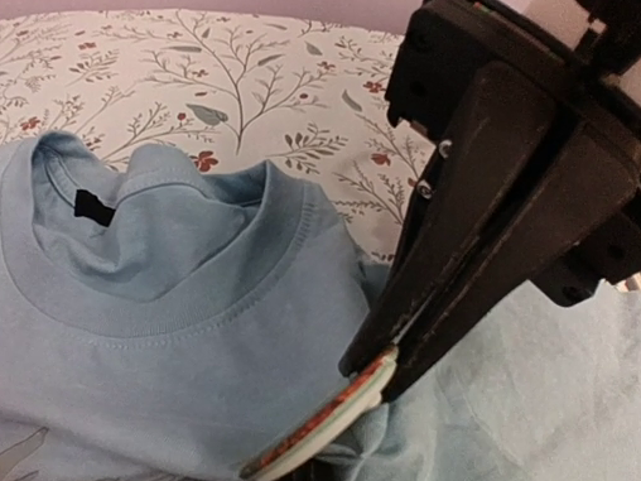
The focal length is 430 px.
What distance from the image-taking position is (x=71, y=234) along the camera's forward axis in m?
0.164

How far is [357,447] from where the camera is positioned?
124 mm

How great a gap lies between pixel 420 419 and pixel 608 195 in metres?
0.096

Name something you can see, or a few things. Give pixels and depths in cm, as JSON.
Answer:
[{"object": "collar", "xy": [154, 312], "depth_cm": 15.0}, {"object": "brooch", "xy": [324, 427], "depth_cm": 8.1}]

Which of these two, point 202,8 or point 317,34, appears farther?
point 202,8

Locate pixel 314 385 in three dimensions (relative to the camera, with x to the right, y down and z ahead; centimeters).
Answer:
(-0.2, 4.7, 13.4)

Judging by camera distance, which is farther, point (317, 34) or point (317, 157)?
point (317, 34)

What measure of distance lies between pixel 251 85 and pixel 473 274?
0.249 metres

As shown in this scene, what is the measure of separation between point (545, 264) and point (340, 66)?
295 millimetres

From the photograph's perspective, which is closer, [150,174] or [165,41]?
[150,174]

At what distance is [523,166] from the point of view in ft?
0.288

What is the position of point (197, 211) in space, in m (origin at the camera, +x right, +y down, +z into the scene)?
(-0.050, -0.012, 0.170)

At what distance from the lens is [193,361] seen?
14.1 cm

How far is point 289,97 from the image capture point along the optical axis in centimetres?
28.6

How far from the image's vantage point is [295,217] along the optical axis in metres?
0.170

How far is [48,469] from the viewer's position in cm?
10.6

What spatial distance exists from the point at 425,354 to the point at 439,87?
0.250ft

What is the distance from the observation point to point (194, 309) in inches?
6.02
